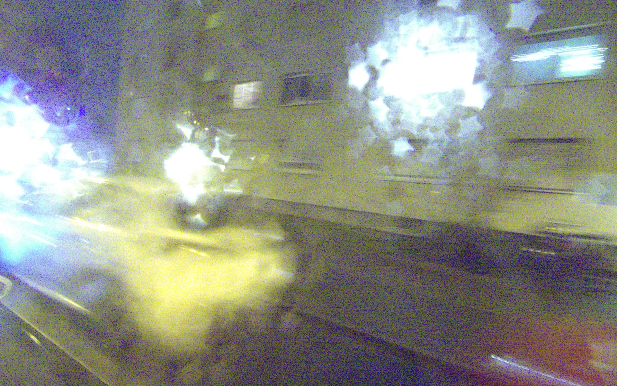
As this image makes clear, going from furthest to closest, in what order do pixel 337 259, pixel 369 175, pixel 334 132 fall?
pixel 334 132 > pixel 369 175 > pixel 337 259

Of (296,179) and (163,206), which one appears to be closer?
(163,206)

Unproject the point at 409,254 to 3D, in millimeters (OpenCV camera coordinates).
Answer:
(2353, 1203, 7469)

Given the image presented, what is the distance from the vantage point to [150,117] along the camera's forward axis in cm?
1994

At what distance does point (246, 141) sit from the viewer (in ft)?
49.6

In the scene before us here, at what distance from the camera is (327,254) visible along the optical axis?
713cm

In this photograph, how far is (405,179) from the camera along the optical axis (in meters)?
10.8

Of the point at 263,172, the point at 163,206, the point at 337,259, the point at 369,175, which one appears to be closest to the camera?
the point at 163,206

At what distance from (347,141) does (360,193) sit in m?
1.96

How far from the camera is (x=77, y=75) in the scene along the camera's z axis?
628 centimetres

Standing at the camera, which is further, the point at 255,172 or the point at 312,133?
the point at 255,172

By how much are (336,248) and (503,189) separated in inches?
168

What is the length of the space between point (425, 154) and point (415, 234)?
8.37 feet

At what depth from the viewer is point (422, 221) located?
10.3 metres

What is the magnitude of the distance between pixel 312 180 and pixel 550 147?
766 cm

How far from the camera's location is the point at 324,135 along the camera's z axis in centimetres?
1248

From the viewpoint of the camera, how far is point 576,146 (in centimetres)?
823

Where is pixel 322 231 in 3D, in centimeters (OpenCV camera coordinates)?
(38, 85, 948)

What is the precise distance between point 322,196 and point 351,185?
1309 millimetres

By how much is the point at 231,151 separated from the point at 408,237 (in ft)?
32.1

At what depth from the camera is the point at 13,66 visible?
584 cm

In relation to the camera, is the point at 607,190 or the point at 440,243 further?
the point at 607,190

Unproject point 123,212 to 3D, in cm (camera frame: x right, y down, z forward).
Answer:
(-162, 9, 275)
